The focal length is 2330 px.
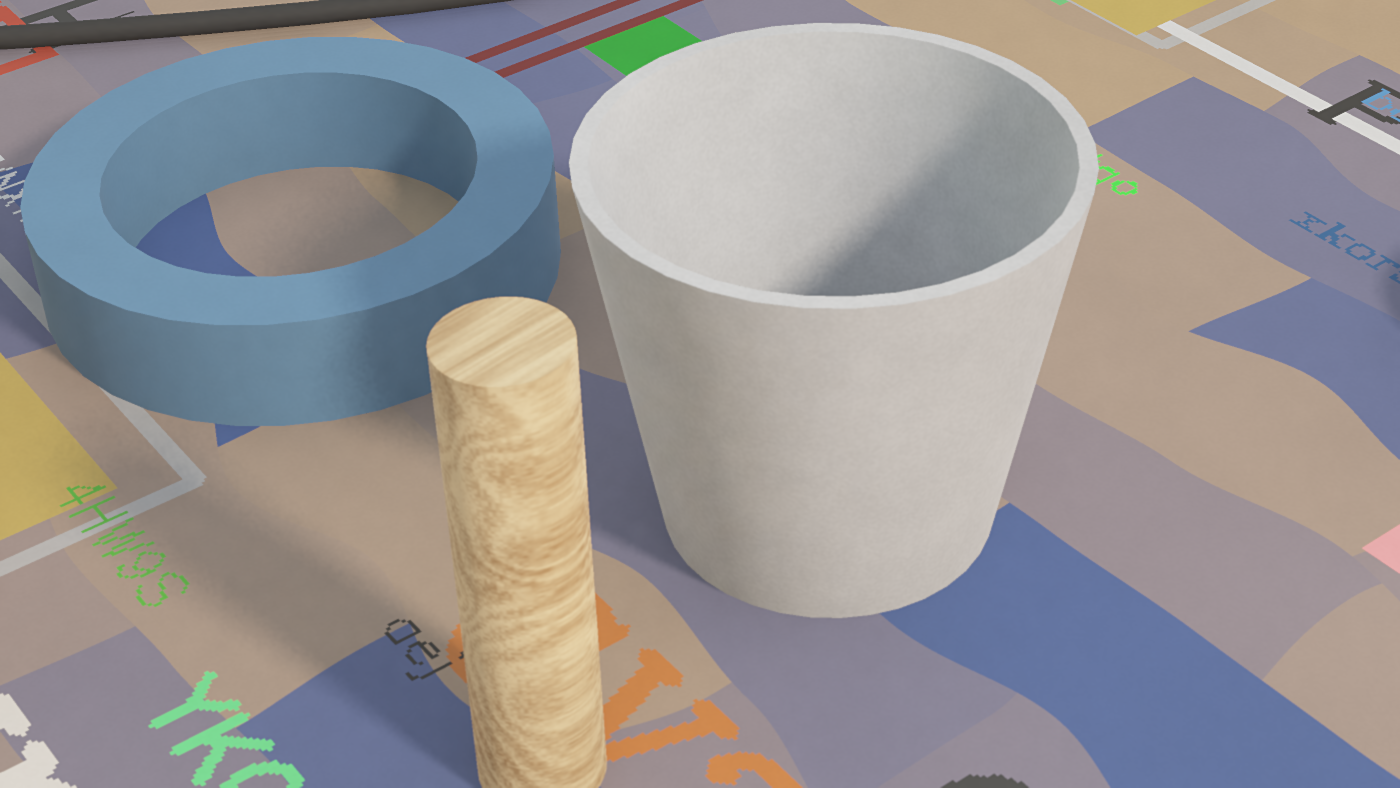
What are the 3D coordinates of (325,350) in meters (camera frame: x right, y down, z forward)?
(-0.070, -0.008, 0.435)

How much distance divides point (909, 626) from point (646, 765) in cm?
5.4

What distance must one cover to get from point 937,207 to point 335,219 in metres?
0.147

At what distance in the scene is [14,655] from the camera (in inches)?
15.63

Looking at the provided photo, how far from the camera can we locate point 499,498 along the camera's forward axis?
32.5 centimetres

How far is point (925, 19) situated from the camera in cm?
56.1

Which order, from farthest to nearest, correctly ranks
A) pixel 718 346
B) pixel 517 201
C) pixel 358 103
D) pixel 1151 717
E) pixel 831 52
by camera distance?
pixel 358 103 > pixel 517 201 > pixel 831 52 > pixel 1151 717 > pixel 718 346

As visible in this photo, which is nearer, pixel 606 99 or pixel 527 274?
pixel 606 99

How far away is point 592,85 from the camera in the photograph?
54.1cm

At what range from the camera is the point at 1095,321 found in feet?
1.523

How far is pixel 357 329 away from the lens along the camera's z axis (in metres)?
0.434

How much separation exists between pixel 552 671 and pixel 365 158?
0.647ft

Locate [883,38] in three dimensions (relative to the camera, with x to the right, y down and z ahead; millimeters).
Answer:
(32, -62, 406)

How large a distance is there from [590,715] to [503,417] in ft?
0.210

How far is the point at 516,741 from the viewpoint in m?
0.356

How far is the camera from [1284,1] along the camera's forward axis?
0.564m

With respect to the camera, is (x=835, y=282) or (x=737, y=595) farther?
(x=835, y=282)

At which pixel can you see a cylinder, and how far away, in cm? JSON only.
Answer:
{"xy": [520, 540], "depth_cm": 33.0}
